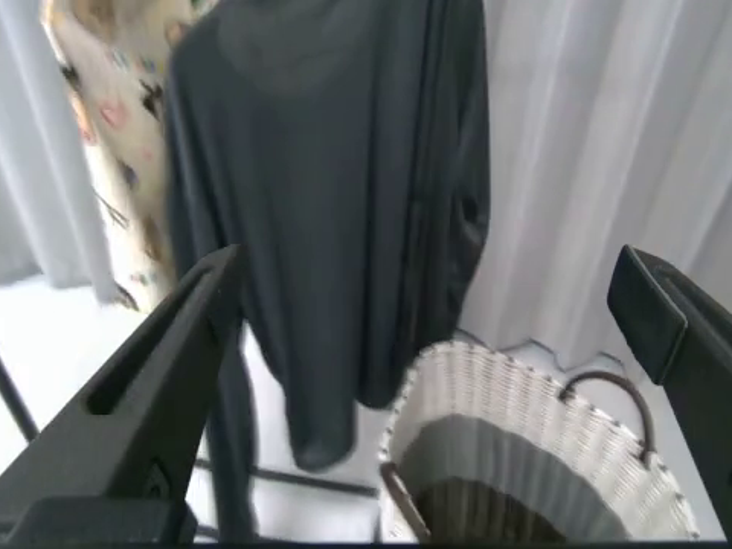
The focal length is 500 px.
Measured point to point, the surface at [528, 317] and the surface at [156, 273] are 47.4in apart.
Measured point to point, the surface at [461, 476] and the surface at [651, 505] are 14.3in apart.
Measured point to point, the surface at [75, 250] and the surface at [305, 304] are 51.6in apart.
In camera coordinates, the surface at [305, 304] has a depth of 23.4in.
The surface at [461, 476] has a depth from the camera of 35.9in.
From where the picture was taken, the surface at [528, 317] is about 57.2in away.
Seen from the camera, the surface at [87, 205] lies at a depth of 56.8in.
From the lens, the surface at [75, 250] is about 62.6in away.
